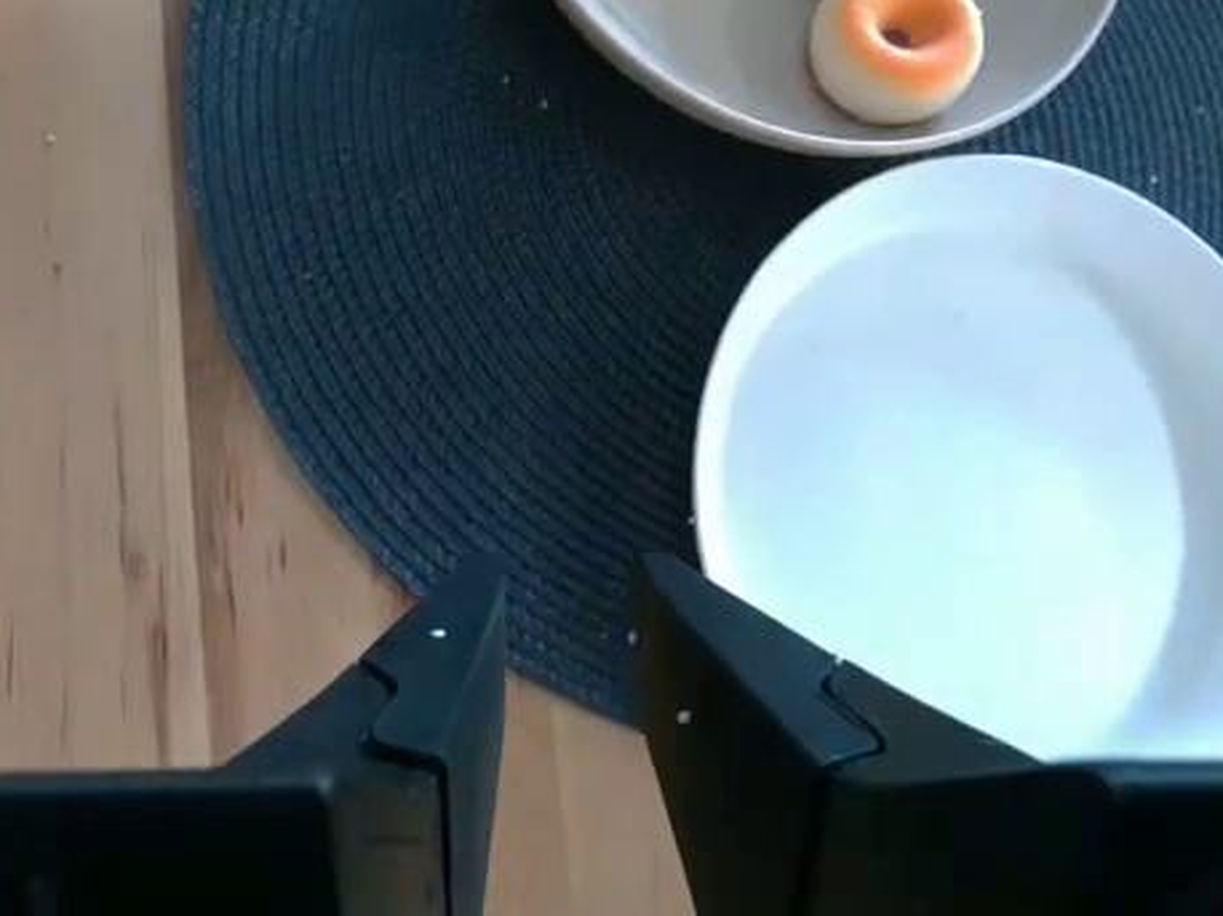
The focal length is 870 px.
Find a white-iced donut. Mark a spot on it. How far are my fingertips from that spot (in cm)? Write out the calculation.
Where the fingertips would meet: at (584, 584), depth ≈ 10.9 cm
White-iced donut: at (895, 30), depth ≈ 24.8 cm
Ahead = object depth − fingertip depth = 24.8 − 10.9 = 13.9 cm
Right of the fingertips ≈ 10.4 cm
Down from the fingertips ≈ -13.6 cm
Distance = √(ahead² + right² + down²) = √(13.9² + 10.4² + (-13.6)²) = 22.1 cm
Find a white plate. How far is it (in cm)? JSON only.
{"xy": [1021, 487], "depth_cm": 25.5}
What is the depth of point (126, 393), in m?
0.225
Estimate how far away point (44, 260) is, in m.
0.227
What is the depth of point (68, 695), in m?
0.212
